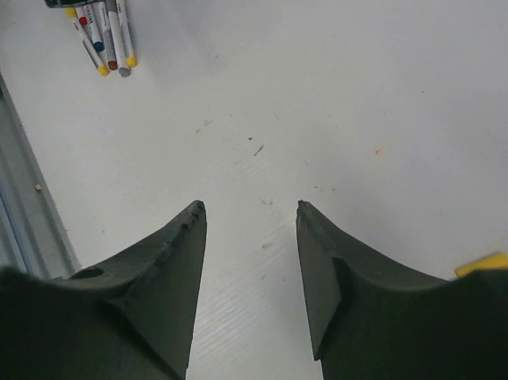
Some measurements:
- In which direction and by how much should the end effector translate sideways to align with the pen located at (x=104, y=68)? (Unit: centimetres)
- 18.3 cm left.
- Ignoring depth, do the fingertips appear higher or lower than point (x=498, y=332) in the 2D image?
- Higher.
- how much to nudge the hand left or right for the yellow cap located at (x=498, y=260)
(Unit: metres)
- 0.208 m right.
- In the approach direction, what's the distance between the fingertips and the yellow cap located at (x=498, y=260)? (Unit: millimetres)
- Approximately 45 mm.
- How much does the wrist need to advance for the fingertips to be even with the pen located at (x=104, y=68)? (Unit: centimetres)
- Approximately 28.0 cm.
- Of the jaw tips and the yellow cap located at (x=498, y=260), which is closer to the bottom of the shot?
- The yellow cap located at (x=498, y=260).
